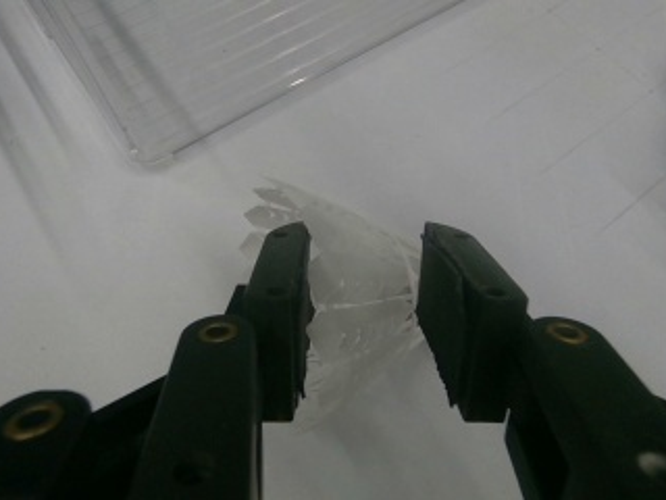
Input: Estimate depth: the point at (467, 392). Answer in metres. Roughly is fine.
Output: 0.08
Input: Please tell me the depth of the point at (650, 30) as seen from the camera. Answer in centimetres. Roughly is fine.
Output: 21
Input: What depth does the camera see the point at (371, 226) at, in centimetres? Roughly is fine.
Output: 16
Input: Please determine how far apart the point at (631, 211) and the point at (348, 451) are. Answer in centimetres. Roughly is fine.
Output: 14
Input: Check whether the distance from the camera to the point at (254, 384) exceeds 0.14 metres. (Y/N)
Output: N
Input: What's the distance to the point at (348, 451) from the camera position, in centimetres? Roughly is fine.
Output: 14
